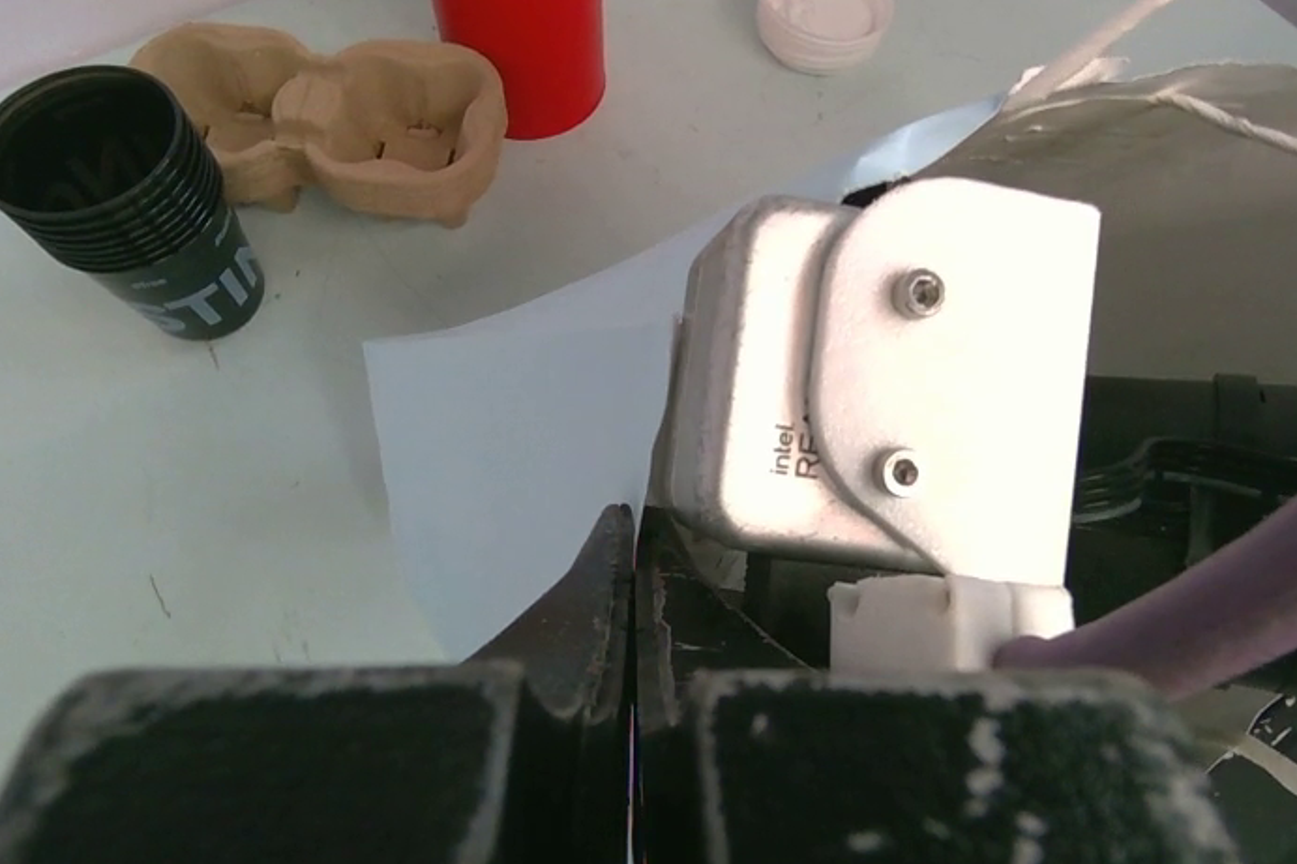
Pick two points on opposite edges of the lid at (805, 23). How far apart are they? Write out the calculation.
Physical span: about 9.1 cm
Endpoints: (758, 23), (889, 23)
Span in the image = 889 - 758 = 131 px
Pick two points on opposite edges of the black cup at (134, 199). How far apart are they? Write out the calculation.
Physical span: about 8.3 cm
Endpoints: (75, 266), (196, 131)
Span in the image = sqrt((196 - 75)^2 + (266 - 131)^2) = 181 px
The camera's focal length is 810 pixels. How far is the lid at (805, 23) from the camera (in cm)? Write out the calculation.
Depth = focal length * physical span / span in the image = 810 * 9.1 / 131 = 56.3 cm
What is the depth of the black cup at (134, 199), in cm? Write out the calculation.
Depth = focal length * physical span / span in the image = 810 * 8.3 / 181 = 37.1 cm
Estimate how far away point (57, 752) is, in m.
0.032
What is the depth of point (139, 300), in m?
0.404
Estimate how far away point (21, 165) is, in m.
0.372
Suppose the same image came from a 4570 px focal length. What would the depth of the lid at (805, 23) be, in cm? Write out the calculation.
Depth = focal length * physical span / span in the image = 4570 * 9.1 / 131 = 317.5 cm
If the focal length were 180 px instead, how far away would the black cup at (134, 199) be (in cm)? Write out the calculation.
Depth = focal length * physical span / span in the image = 180 * 8.3 / 181 = 8.3 cm
